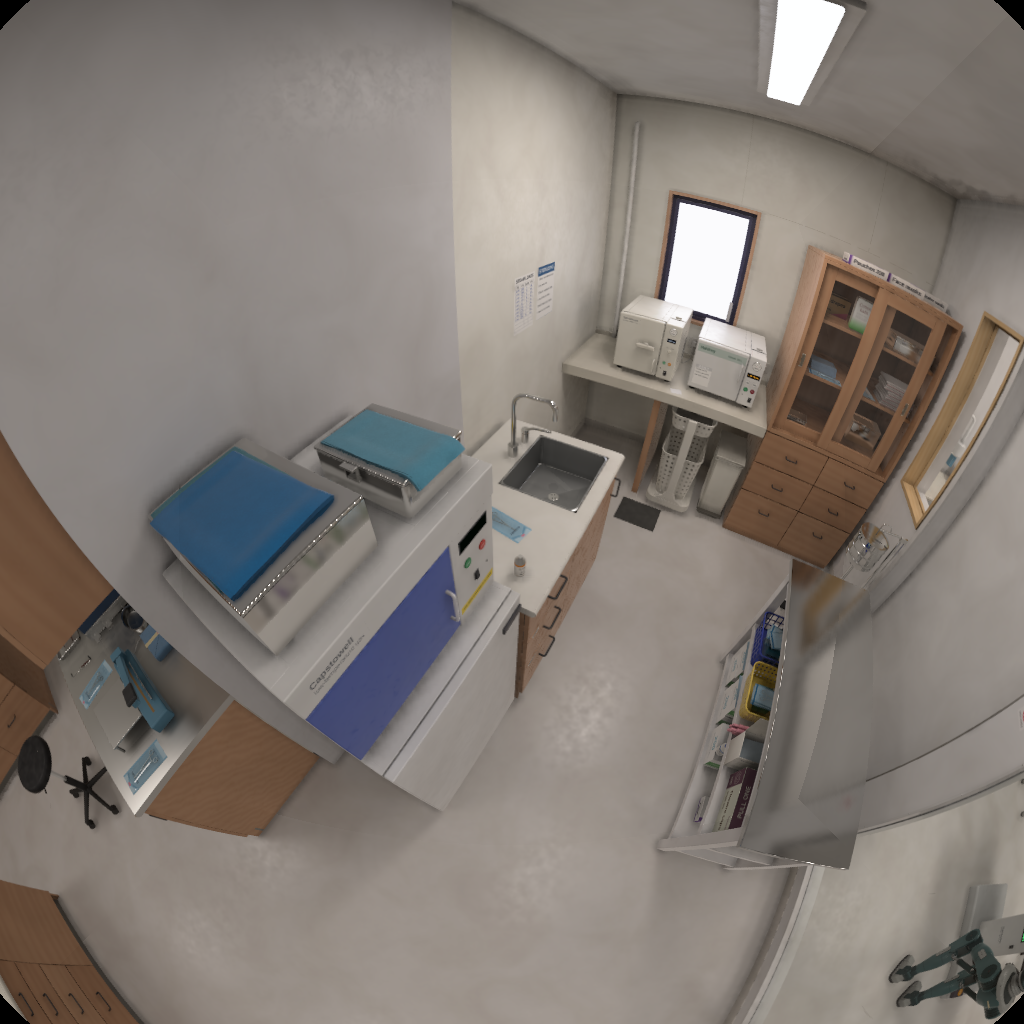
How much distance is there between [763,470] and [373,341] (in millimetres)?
2406

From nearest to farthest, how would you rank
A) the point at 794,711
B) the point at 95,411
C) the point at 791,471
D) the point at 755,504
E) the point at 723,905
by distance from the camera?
1. the point at 95,411
2. the point at 794,711
3. the point at 723,905
4. the point at 791,471
5. the point at 755,504

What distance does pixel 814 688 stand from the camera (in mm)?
1132

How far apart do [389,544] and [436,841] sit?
1.561 meters

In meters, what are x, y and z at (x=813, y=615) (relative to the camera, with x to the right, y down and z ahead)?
(1.188, 0.408, 1.343)

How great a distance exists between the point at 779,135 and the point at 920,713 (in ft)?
10.570

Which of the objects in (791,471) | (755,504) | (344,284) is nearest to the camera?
(344,284)

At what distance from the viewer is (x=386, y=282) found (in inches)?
41.29

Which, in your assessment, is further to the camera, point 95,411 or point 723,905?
point 723,905

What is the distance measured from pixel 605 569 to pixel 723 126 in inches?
118.75

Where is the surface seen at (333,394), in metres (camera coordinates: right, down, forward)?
(-0.486, -0.320, 1.056)

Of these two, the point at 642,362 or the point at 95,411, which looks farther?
the point at 642,362

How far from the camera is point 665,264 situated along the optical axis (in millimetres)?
2510

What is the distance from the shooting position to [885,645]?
5.304 feet

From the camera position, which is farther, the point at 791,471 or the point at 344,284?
the point at 791,471

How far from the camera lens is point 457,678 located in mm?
1075

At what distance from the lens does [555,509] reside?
169.4 cm

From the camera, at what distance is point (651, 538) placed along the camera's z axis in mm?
2772

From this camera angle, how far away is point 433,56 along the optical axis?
69.5cm

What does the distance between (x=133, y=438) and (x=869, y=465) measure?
3.239 meters

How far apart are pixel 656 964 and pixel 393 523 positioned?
2135 mm

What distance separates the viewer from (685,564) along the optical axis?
8.575ft

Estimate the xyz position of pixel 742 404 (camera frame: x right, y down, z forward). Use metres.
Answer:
(1.443, -0.673, 2.329)
